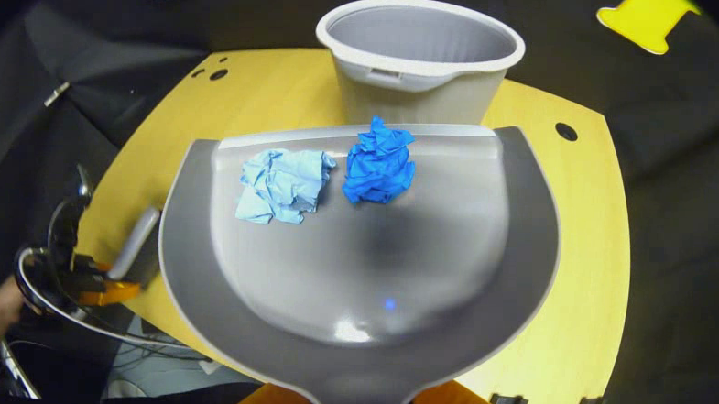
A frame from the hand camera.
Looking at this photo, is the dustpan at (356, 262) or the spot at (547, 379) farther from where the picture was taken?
The spot at (547, 379).

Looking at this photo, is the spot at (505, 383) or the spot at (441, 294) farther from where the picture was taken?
The spot at (505, 383).

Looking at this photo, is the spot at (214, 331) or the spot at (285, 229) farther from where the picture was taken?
The spot at (285, 229).

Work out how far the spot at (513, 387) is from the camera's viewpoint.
22.1 centimeters.

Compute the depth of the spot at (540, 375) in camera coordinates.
22.2 centimeters.

